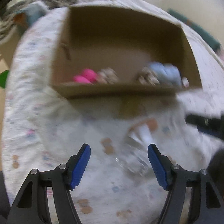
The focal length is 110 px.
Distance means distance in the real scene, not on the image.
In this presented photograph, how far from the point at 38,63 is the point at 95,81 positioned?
19.0 cm

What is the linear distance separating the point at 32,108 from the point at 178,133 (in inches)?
12.20

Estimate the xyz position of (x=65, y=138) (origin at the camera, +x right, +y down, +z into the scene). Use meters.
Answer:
(-0.081, 0.044, 0.165)

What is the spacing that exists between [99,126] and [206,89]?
409 mm

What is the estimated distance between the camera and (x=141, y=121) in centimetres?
20.2

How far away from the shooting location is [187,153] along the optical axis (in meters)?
0.17

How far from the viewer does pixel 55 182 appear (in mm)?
54

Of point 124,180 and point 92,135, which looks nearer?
point 124,180

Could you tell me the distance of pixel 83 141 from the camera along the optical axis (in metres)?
0.17

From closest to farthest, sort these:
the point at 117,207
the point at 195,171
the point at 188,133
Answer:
the point at 117,207, the point at 195,171, the point at 188,133

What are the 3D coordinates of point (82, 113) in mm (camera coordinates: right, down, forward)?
(-53, 3, 188)

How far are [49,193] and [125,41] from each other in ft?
1.24

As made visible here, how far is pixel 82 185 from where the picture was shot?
13.4 centimetres

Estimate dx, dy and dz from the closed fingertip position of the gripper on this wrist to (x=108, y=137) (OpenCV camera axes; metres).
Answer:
(-0.015, 0.003, 0.052)

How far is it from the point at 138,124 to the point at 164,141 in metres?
0.07

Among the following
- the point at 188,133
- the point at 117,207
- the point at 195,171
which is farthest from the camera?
the point at 188,133

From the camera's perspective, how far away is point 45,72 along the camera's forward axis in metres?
0.22

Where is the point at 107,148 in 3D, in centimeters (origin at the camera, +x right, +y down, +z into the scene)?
(-0.7, 6.1, 17.3)

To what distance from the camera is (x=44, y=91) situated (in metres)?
0.21

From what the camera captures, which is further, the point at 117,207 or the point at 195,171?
the point at 195,171

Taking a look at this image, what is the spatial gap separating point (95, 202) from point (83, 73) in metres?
0.23

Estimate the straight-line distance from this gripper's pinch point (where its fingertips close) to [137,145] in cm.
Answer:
4.5

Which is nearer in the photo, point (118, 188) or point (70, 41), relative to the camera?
point (118, 188)

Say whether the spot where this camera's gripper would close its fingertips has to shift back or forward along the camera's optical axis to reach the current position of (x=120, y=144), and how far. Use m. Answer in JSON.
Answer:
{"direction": "forward", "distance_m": 0.049}

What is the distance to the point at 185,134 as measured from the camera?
0.19 meters

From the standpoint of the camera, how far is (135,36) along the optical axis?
24.3 cm

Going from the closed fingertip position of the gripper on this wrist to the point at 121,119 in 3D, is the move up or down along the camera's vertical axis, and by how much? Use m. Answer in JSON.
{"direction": "up", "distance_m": 0.028}
